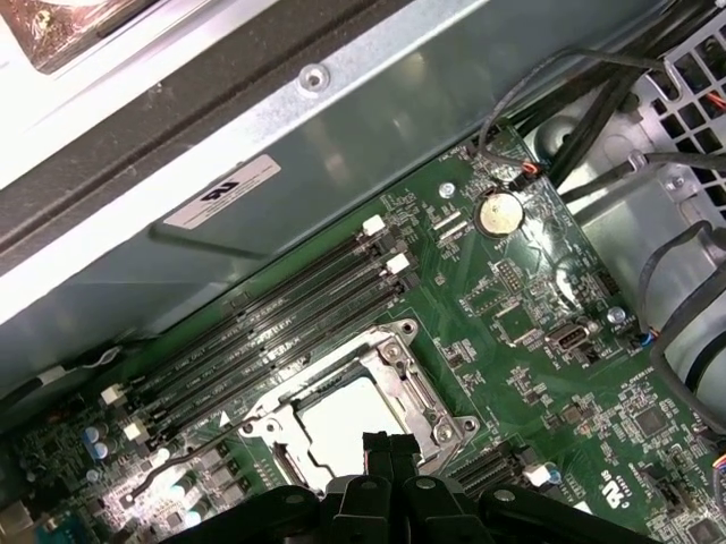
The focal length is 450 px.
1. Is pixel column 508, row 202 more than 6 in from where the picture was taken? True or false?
True
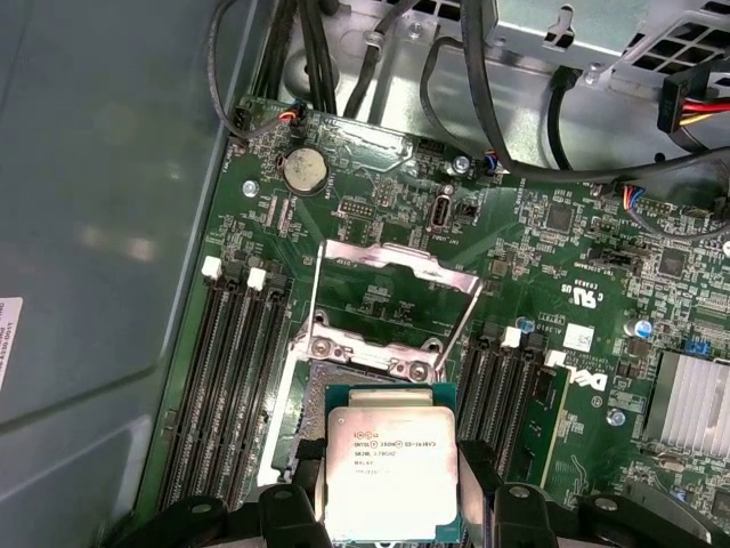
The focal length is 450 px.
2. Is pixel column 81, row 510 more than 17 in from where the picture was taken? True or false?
False
